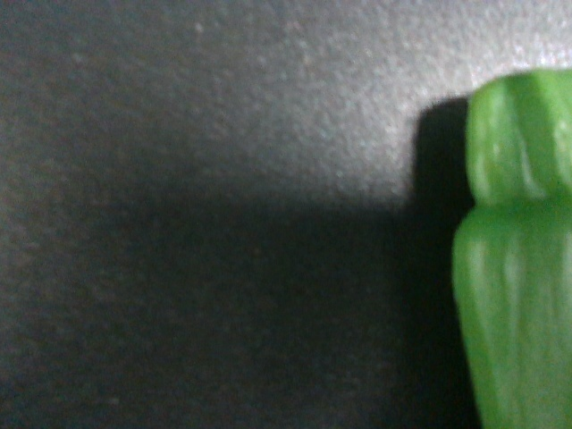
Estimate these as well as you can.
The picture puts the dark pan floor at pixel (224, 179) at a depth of 73 mm.
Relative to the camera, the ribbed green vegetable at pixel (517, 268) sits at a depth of 58 mm.
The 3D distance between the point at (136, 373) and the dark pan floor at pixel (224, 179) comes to 29 mm.
